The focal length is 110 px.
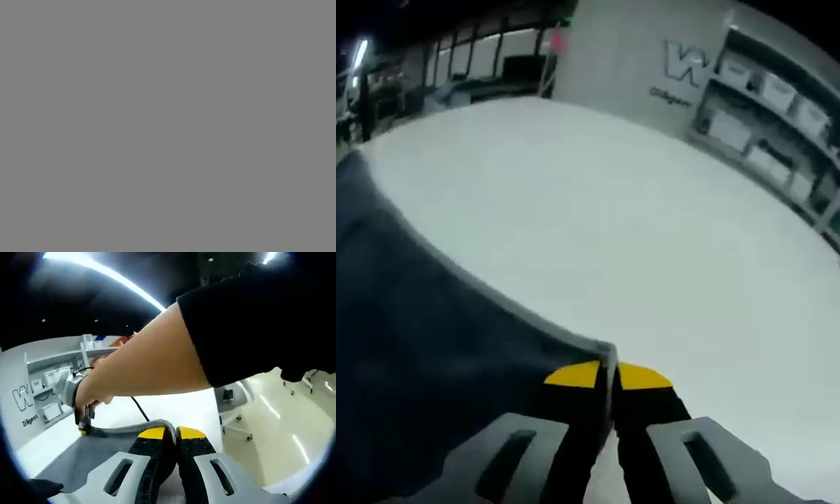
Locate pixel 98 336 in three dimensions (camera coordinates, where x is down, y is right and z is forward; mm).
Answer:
(-1465, -2520, 3159)

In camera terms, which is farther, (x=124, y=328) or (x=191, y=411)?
(x=124, y=328)

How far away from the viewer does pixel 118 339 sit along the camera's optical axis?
4.16 meters

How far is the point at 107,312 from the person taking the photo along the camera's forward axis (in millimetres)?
2382

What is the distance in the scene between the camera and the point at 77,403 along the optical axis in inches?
6.73

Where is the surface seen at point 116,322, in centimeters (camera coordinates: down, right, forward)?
(-189.0, -183.4, 317.4)

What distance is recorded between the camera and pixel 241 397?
0.63m

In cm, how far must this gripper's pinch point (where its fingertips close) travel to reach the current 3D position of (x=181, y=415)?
11.8

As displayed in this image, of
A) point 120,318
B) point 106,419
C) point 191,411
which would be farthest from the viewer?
point 120,318

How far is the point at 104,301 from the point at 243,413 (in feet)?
11.43

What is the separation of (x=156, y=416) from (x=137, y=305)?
3706 millimetres

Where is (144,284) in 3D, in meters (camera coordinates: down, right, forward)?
(-2.450, -0.664, 2.127)

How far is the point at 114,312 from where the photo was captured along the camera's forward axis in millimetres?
2640

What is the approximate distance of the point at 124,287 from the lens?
184.6 centimetres

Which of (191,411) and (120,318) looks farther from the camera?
(120,318)

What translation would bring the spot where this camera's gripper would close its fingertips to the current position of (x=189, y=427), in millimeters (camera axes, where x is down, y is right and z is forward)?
(38, 37, 60)

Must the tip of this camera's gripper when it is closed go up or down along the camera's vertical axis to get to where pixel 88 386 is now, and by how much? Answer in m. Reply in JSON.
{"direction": "up", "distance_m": 0.036}

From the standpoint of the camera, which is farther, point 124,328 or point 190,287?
point 124,328

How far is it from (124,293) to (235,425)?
3.43 meters

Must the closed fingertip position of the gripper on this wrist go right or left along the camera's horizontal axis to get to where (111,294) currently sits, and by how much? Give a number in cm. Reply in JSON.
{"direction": "left", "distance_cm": 140.4}

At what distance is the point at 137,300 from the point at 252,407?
3.69 m

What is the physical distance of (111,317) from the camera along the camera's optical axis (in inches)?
107.39

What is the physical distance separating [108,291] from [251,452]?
11.525 ft

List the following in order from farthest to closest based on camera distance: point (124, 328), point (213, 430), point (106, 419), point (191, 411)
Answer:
point (124, 328) → point (106, 419) → point (191, 411) → point (213, 430)

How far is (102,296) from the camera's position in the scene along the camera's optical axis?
67.77 inches

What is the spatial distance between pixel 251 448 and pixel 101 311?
3.83 m

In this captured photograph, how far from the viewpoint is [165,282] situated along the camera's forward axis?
2294 millimetres
